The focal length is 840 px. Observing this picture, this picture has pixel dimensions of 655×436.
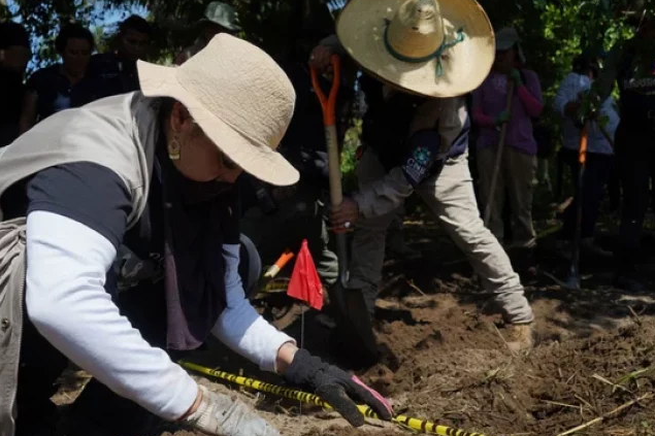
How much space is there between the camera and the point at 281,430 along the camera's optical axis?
12.0 feet

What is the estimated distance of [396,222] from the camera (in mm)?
6759

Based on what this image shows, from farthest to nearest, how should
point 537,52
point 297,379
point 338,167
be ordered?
point 537,52 → point 338,167 → point 297,379

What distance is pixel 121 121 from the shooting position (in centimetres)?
245

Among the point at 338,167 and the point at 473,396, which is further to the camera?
the point at 338,167

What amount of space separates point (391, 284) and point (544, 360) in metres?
2.00

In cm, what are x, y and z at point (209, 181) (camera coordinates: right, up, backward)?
(-35, 11, -254)

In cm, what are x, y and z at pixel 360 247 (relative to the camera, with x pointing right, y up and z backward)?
(18, -17, -472)

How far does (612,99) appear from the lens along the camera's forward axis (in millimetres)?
7212

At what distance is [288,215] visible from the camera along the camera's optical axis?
5427 millimetres

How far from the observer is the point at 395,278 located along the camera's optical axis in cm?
603

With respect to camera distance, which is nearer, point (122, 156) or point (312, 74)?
point (122, 156)

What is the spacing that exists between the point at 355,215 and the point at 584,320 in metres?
1.73

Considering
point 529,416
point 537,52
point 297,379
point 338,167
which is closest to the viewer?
point 297,379

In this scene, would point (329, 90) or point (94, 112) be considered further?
point (329, 90)

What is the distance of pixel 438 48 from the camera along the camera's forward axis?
4.29 meters

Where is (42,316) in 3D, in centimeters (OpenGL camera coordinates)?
(-71, -25, -209)

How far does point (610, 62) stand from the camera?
480 centimetres

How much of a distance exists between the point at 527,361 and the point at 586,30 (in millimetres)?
1609

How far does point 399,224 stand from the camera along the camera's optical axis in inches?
269

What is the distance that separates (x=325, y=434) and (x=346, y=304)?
1336 mm

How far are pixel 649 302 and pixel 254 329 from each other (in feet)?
11.3

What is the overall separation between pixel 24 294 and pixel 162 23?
4.75 m
